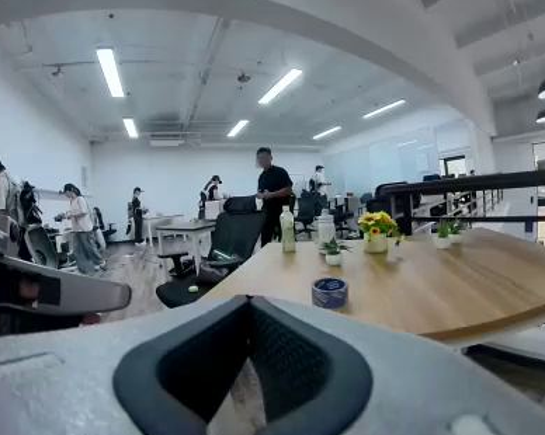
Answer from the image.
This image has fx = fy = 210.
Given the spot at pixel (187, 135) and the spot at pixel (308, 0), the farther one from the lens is the spot at pixel (187, 135).
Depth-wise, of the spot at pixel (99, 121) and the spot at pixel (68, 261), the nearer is the spot at pixel (68, 261).
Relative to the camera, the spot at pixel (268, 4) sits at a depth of 0.89 meters.
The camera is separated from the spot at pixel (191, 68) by 2.99 meters.
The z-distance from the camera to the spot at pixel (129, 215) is 4.67 meters.
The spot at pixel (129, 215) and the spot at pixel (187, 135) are 2.61 meters apart.
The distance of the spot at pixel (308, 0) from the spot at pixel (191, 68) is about 2.86 meters.
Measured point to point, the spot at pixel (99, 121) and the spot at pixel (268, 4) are 5.25 meters apart.
